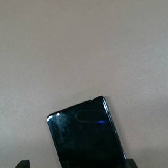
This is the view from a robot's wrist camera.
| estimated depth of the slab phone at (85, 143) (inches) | 7.0 |
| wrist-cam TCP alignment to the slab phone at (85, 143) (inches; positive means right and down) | (+0.3, -0.6) |
